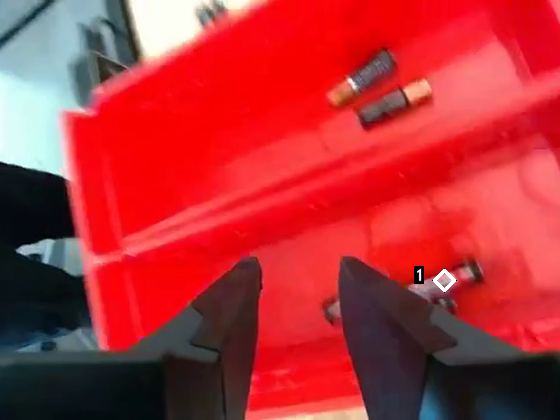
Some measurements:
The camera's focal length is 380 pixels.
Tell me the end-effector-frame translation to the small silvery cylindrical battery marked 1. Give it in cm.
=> 9.5 cm to the right, 6.4 cm down and 10.1 cm forward, gripper frame.
